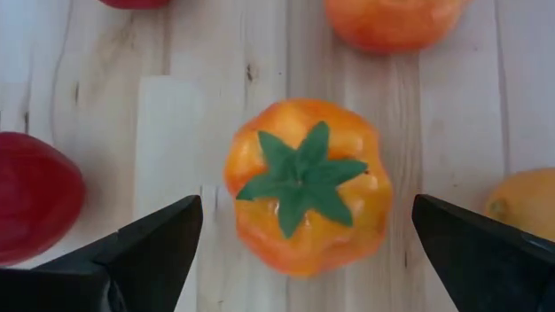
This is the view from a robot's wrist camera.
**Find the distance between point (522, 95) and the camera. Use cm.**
Roughly 15.9cm.

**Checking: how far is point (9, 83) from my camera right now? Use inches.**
Roughly 7.9in.

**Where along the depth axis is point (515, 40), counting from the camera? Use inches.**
Roughly 6.4in.

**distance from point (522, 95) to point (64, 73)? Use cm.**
Roughly 28.8cm.

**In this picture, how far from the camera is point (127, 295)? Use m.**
Roughly 0.064m.

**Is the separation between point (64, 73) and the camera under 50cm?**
Yes.

